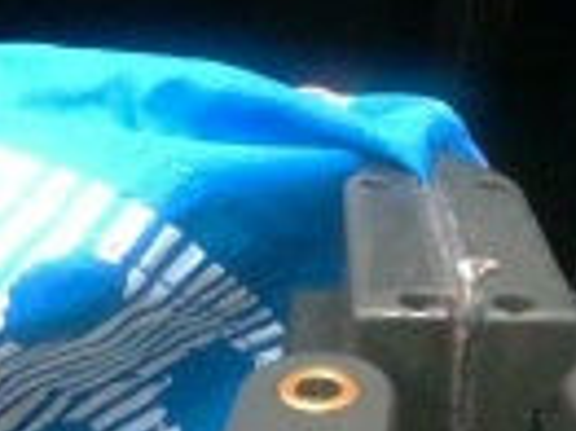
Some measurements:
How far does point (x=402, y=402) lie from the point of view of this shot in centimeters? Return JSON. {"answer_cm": 8.2}
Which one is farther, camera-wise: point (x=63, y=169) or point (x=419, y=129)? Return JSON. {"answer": "point (x=419, y=129)"}
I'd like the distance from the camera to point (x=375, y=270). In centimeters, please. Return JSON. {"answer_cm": 8.8}
